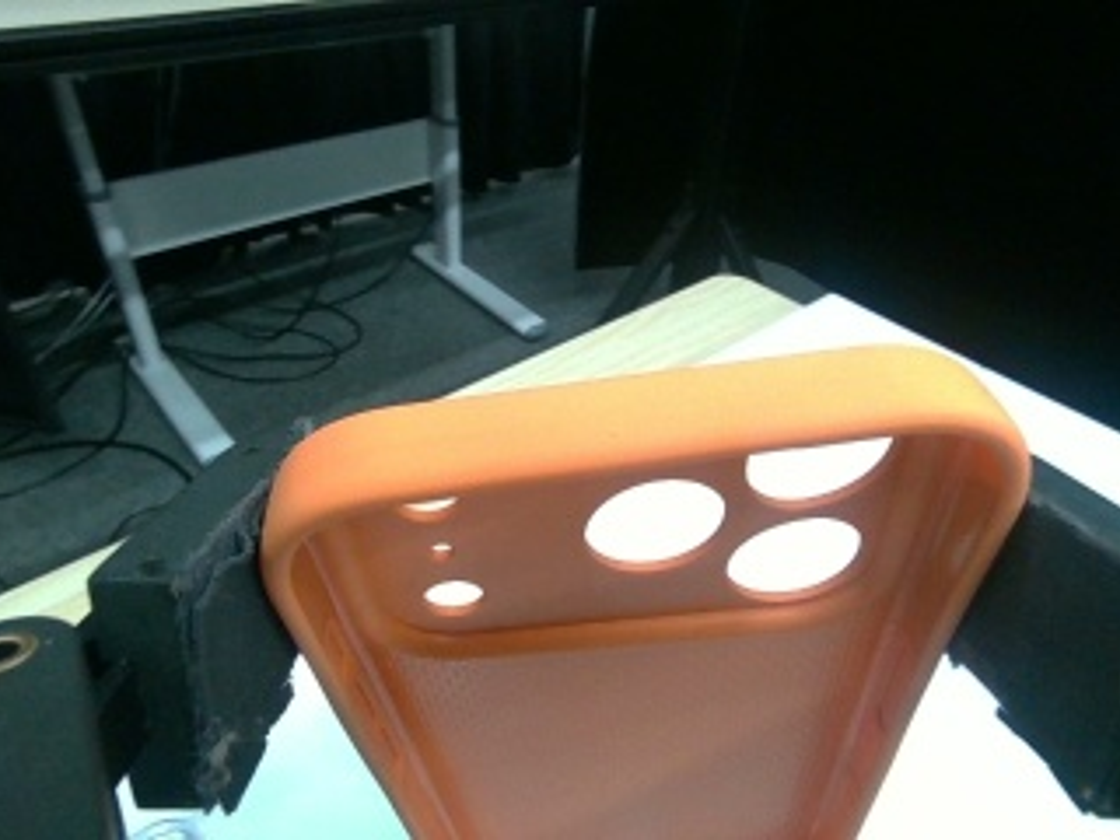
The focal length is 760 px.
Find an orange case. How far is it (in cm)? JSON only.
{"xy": [628, 691], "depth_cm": 9.9}
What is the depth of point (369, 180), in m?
1.673
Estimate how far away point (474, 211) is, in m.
2.191
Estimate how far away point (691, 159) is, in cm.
154.1
